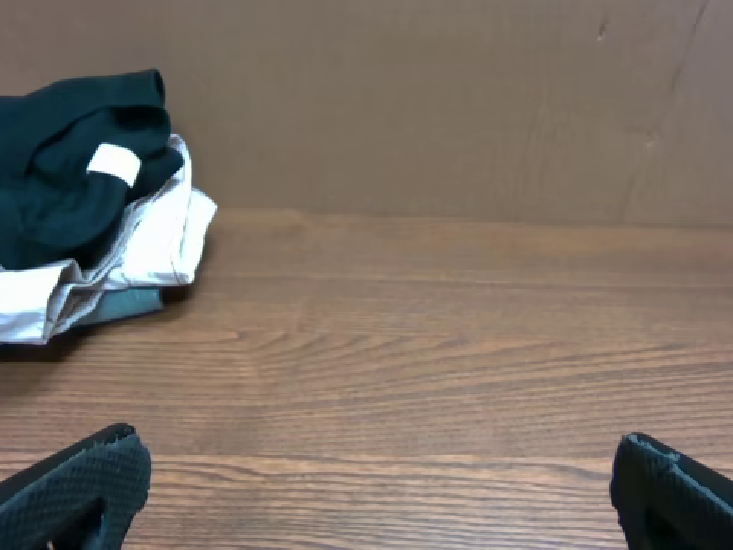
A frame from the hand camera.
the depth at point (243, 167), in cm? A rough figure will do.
59 cm.
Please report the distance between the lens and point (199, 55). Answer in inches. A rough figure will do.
20 in.
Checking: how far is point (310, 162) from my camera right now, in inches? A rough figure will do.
23 in.
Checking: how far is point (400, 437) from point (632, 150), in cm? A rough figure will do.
47 cm.
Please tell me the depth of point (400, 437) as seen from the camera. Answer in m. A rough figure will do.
0.31 m.
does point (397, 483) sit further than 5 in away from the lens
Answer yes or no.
Yes.
